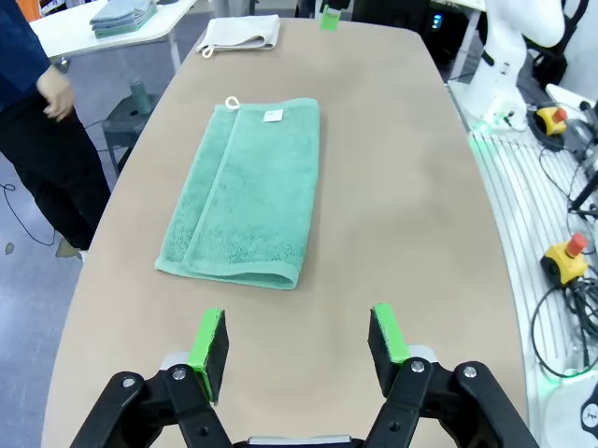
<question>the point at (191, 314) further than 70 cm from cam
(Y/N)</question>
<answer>N</answer>
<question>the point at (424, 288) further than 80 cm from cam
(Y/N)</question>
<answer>N</answer>
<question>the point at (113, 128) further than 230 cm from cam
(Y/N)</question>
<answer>N</answer>
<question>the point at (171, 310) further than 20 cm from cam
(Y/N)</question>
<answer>Y</answer>
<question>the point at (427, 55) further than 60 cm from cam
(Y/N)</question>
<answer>Y</answer>
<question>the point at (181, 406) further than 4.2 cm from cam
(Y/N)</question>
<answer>Y</answer>
